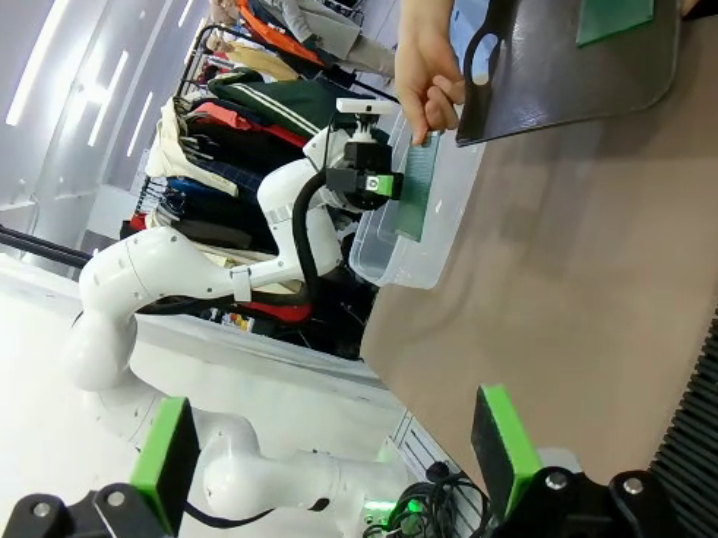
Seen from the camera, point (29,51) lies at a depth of 255.9 cm.
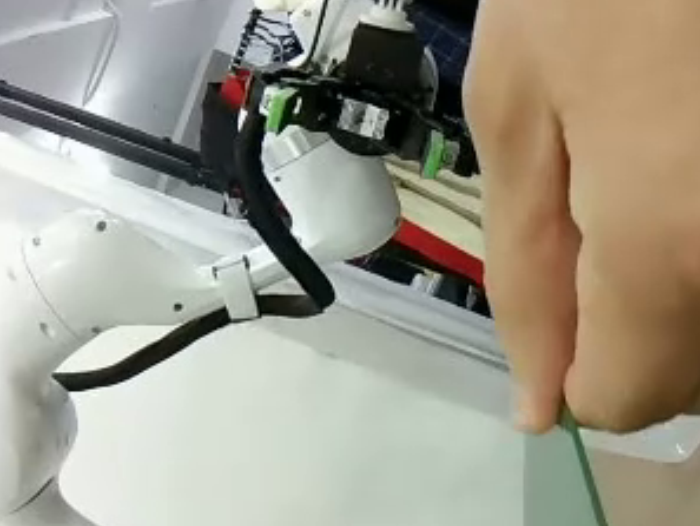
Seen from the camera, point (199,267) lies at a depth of 74.2 cm.
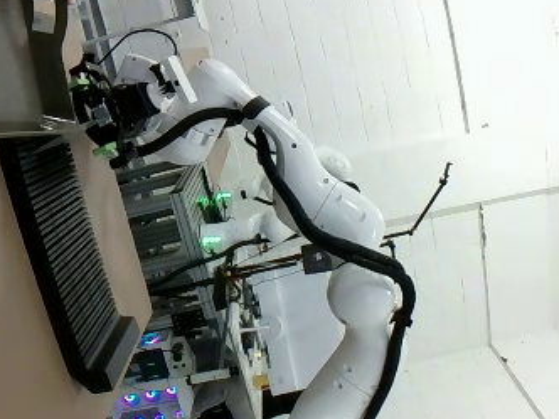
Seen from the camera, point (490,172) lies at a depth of 431.1 cm.
